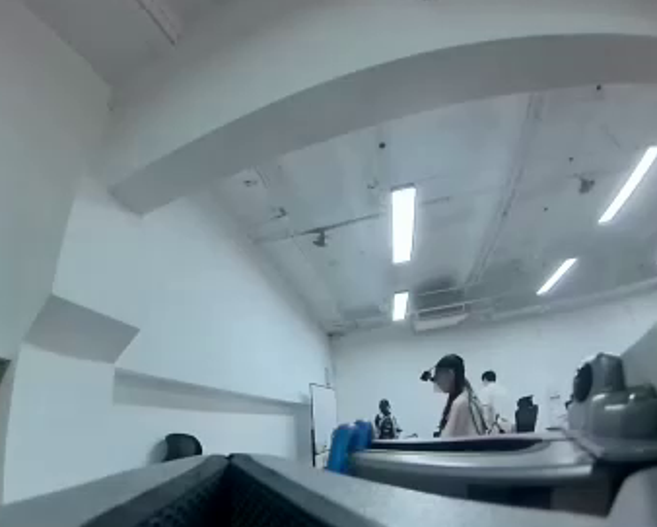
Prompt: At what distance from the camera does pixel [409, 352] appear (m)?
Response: About 5.15 metres

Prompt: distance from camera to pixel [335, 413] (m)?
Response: About 3.75 metres

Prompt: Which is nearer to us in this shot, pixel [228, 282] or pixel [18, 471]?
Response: Pixel [18, 471]

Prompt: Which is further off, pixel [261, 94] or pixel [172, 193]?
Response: Pixel [172, 193]

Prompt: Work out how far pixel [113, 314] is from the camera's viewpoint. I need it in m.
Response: About 0.81 metres

